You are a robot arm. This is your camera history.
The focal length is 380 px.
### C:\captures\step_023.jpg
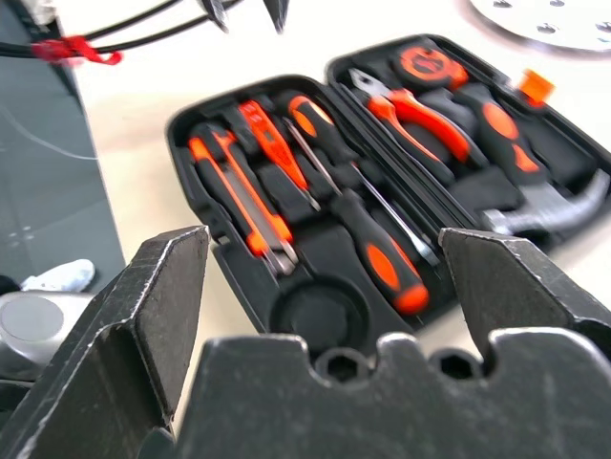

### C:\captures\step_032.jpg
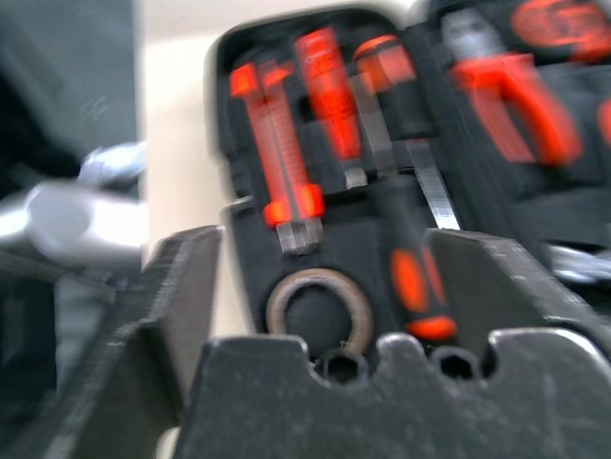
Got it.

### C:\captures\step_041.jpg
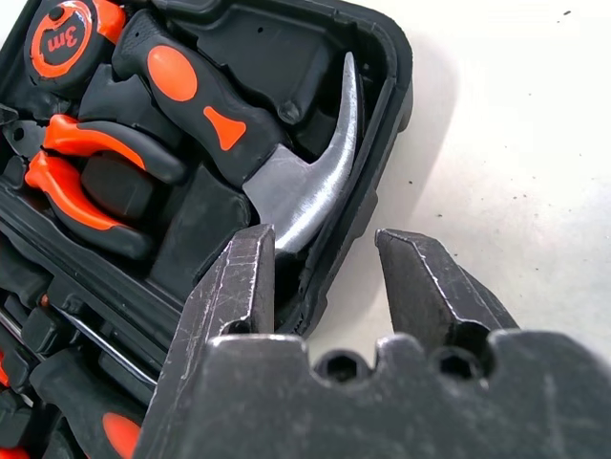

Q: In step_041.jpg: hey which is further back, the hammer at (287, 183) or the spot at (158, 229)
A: The spot at (158, 229) lies farther out.
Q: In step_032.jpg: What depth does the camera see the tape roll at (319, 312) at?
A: Estimated at 18.9 cm.
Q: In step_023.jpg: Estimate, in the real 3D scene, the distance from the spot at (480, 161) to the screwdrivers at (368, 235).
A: Roughly 10.2 cm in a straight line.
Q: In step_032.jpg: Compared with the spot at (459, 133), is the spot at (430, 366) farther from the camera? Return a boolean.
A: False
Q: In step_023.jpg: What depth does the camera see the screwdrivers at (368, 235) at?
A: It's about 23.3 cm away.
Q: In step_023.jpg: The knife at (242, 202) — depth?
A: Depth: 25.3 cm.
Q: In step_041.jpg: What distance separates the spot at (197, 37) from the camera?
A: The camera is 16.3 cm from the spot at (197, 37).
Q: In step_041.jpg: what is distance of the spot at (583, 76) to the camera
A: It's about 13.2 cm away.
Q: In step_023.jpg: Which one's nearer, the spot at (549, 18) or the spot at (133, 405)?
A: Going with the spot at (133, 405).
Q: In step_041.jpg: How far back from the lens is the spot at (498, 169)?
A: Looks like 13.8 cm.
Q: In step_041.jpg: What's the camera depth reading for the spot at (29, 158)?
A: That's 18.9 cm.
